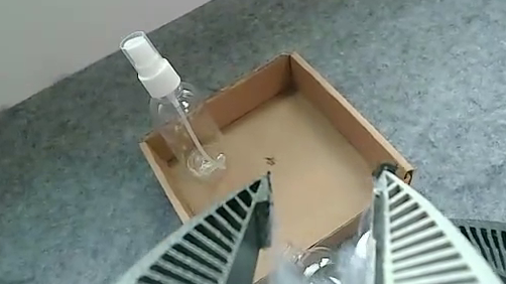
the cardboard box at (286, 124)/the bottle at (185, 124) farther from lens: The cardboard box
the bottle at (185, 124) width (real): 0.036 metres
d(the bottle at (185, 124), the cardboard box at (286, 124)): 0.105 metres
